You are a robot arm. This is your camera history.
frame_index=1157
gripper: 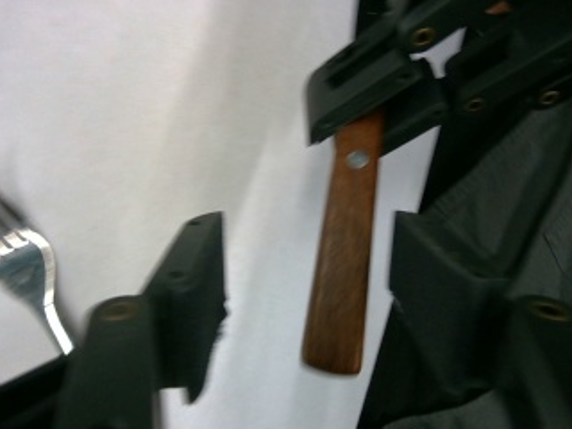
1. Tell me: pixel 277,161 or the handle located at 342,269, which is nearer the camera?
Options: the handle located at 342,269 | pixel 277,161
the handle located at 342,269
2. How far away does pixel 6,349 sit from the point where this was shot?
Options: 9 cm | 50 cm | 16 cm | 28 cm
16 cm
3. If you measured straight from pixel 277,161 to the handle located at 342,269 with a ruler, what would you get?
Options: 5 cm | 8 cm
8 cm
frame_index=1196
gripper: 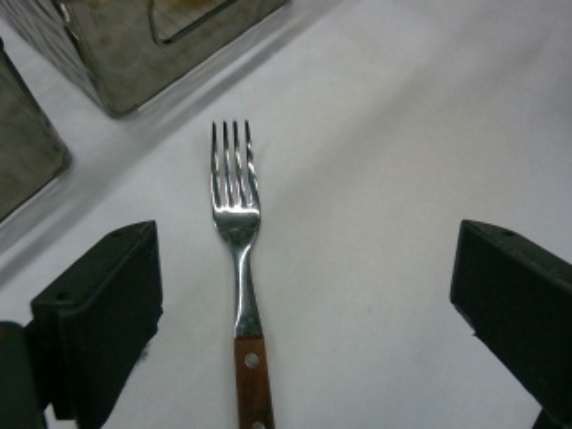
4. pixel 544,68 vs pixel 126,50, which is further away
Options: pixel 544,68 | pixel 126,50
pixel 544,68
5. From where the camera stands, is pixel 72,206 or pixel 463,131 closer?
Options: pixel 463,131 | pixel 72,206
pixel 72,206
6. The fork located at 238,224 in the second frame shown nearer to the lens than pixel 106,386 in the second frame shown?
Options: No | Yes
No
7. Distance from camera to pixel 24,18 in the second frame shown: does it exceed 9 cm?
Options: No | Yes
Yes
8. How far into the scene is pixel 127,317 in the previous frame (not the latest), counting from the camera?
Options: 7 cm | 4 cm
7 cm
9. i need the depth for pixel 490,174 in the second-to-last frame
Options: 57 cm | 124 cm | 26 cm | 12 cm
26 cm
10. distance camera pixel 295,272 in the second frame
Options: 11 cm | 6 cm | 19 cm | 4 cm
19 cm
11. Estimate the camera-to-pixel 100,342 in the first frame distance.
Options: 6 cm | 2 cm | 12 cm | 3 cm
6 cm
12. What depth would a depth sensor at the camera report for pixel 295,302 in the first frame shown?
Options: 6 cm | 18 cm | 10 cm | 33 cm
18 cm
